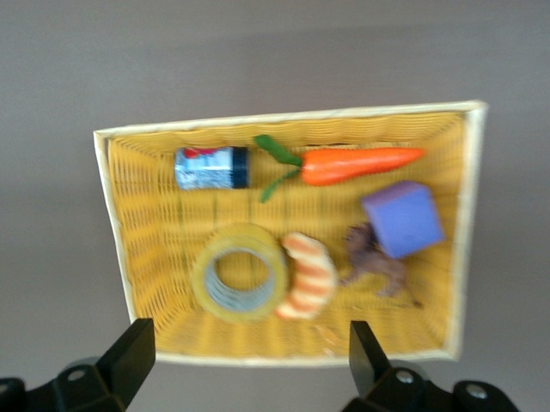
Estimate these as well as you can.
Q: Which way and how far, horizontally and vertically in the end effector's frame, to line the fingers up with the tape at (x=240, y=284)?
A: 3.6cm left, 7.6cm down.
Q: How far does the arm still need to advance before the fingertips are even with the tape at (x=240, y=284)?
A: 27.5cm.
